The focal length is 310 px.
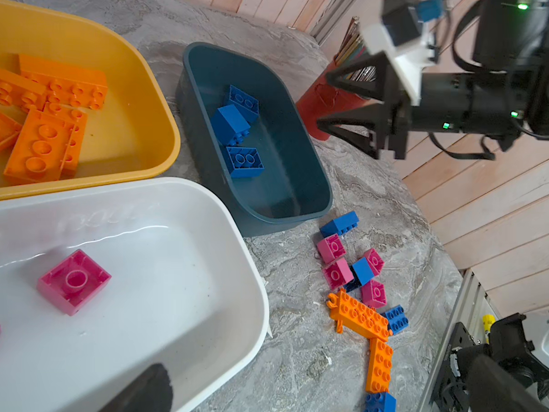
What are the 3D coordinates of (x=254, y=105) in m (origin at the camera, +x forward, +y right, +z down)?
(0.482, -0.027, -0.146)

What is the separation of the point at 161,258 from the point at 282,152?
240 millimetres

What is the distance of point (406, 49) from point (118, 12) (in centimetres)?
38.8

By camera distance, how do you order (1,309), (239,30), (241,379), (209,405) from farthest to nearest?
1. (239,30)
2. (241,379)
3. (209,405)
4. (1,309)

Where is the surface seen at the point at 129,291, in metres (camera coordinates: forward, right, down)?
(0.288, -0.123, 0.070)

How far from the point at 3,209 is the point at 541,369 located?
2.057 ft

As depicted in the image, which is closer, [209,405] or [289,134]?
[209,405]

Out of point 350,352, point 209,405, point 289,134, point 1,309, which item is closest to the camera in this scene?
point 1,309

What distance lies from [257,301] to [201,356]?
0.224 ft

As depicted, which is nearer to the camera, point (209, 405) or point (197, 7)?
point (209, 405)

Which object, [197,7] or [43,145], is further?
[197,7]

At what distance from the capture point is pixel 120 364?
0.26 m

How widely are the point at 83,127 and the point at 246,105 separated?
0.21 m

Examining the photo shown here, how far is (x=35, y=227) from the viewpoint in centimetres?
24.4

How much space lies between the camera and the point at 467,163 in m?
0.69

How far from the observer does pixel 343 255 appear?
17.07 inches

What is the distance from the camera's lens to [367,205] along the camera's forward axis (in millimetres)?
584

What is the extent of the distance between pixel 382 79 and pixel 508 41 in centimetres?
12.4

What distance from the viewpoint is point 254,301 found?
0.948ft

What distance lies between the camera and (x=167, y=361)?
0.28 m

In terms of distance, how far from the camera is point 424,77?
0.29m

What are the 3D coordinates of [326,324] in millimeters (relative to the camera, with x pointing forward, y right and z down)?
(395, 71, 144)

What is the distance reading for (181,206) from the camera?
1.028ft
